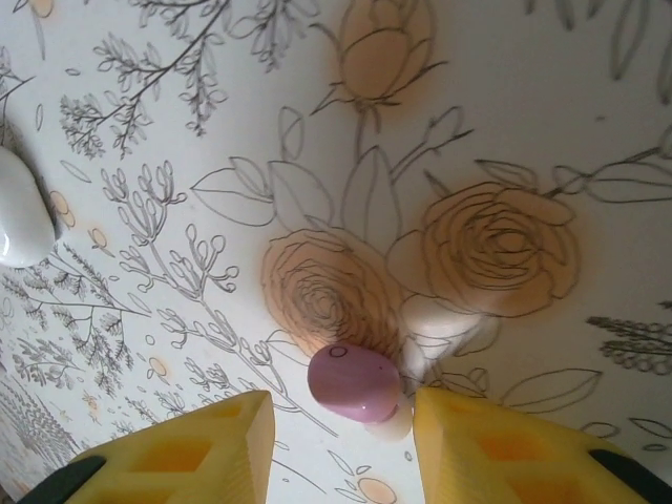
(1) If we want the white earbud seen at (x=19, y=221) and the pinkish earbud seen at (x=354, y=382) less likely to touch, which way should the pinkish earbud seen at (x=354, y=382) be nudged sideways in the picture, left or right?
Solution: right
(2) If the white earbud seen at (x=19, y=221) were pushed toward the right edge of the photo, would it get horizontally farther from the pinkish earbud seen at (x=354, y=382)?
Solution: no
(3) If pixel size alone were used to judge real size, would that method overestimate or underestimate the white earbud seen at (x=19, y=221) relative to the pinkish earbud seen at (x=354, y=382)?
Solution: underestimate
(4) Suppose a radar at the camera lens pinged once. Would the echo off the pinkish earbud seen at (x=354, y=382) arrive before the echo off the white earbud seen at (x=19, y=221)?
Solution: yes
